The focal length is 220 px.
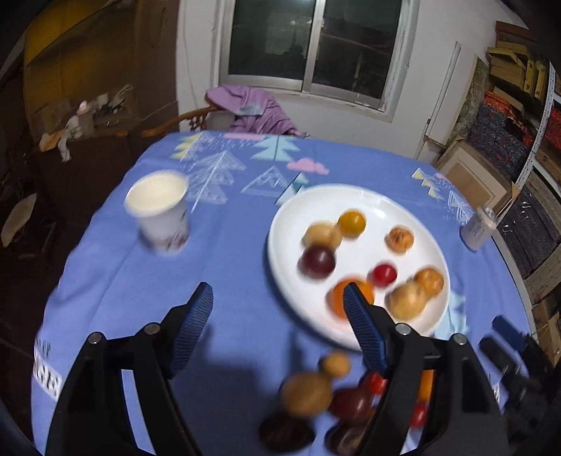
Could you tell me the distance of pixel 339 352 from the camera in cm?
17.4

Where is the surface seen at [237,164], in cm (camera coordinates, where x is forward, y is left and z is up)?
(40.6, 7.8, 13.1)

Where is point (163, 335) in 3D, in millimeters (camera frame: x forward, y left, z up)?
(68, 44, -40)

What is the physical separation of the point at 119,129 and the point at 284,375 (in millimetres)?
1057

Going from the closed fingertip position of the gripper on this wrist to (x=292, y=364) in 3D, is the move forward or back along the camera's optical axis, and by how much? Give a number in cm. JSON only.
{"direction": "forward", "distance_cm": 4.9}

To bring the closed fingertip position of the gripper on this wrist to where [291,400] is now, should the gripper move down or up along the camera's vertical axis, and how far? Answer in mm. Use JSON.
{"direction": "down", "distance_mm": 102}

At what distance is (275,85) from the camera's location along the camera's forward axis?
114.4 cm

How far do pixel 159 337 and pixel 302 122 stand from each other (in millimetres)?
1367

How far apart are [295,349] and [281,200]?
228 mm

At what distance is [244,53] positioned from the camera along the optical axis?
1004 millimetres

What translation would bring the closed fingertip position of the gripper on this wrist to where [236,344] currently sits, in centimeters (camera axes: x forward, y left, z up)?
(5.6, 3.9, -7.5)

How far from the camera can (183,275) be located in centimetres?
23.0

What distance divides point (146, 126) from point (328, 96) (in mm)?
1075

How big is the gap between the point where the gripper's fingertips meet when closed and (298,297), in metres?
0.08

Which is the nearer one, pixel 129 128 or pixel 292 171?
pixel 292 171

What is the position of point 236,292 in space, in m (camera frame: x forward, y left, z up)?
(0.227, 0.044, -0.066)

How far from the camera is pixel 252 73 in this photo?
1.11m

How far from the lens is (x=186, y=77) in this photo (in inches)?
38.12

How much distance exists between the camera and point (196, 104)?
1.11 meters

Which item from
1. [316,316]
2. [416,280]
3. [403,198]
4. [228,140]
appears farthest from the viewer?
[228,140]

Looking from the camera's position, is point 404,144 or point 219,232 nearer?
point 219,232

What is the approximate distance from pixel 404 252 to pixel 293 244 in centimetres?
17.3

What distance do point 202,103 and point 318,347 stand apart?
4.565 feet

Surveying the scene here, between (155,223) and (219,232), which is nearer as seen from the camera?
(155,223)

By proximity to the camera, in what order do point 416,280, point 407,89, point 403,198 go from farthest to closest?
point 407,89 → point 403,198 → point 416,280

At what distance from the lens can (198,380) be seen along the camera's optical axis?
0.509ft

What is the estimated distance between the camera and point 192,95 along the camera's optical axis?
1067 mm
